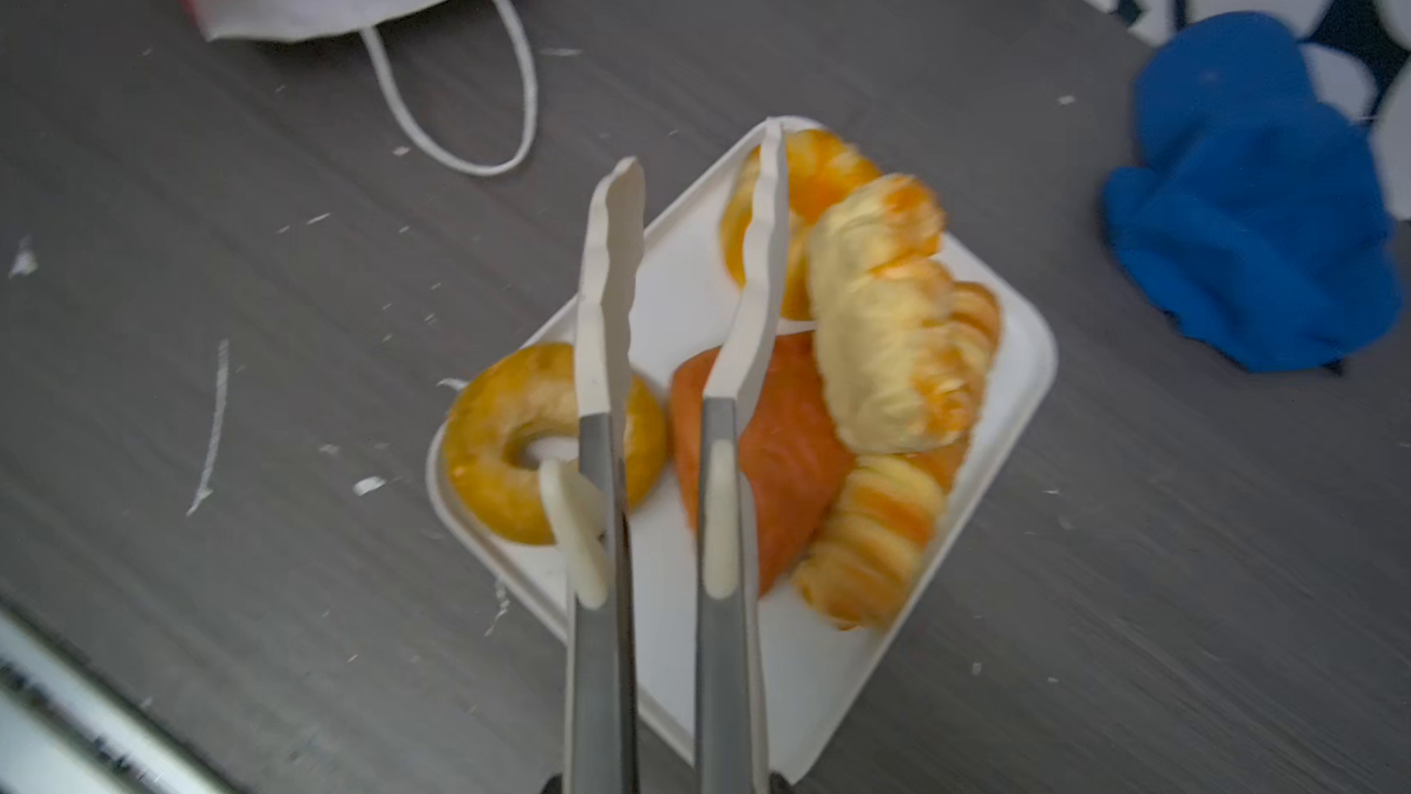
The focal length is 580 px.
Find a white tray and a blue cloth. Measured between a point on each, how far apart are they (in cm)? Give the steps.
White tray: at (818, 662), depth ≈ 28.0 cm
Blue cloth: at (1246, 242), depth ≈ 33.2 cm
Gap in the image plane ≈ 33.0 cm
Depth gap = 33.2 - 28.0 = 5.2 cm
Straight-line distance = √(gap in the image plane² + depth gap²) = √(33.0² + 5.2²) = 33.4 cm
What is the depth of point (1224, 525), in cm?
34.2
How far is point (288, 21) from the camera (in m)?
0.311
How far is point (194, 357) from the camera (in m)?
0.276
